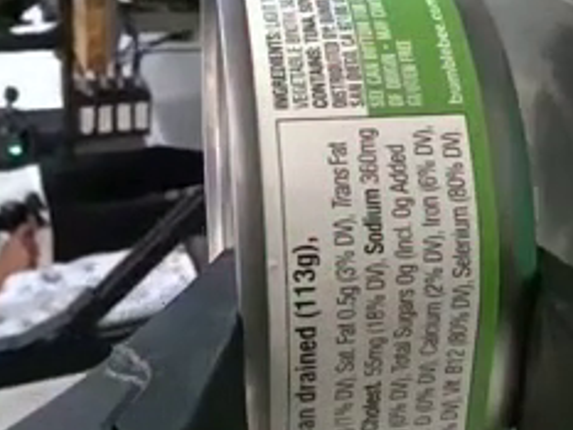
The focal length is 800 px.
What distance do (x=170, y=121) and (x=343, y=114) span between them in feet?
6.732

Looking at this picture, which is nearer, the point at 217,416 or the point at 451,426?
the point at 217,416

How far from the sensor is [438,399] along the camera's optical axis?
94 millimetres

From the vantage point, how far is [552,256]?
0.101 m

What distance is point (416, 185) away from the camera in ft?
0.292

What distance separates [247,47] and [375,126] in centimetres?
1.7

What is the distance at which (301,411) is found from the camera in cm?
9.2

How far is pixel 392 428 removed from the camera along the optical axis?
0.095m

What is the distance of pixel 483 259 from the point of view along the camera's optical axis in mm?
90

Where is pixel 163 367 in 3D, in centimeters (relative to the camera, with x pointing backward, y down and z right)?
(-7.3, 1.3, -1.1)

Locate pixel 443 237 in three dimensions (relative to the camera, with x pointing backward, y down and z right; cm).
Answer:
(-8.9, 0.2, 1.8)

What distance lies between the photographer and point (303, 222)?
3.45 inches

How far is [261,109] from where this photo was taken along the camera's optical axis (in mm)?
89

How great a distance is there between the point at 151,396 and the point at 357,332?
0.029 meters

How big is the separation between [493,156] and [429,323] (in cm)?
2.0

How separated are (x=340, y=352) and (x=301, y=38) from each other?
36 mm

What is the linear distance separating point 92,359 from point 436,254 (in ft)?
2.382

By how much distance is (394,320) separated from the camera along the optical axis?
0.090 m

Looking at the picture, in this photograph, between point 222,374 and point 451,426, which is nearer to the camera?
point 222,374

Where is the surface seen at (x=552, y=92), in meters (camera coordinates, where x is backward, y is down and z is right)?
(-0.143, -0.022, 0.048)
